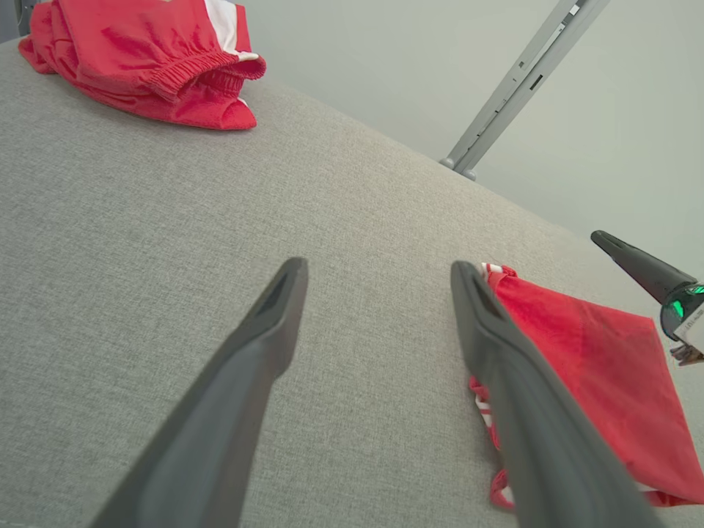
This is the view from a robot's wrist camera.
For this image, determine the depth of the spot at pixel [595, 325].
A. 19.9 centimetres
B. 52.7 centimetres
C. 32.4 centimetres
C.
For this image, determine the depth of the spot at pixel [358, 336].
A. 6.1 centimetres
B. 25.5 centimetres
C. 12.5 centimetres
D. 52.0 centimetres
B.
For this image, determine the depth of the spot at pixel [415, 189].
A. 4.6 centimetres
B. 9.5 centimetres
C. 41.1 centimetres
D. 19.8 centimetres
C.
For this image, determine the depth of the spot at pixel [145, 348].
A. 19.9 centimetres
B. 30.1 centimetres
A.
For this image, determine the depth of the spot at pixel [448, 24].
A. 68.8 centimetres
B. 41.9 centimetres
A.
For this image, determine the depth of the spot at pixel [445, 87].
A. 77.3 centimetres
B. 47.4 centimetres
A.
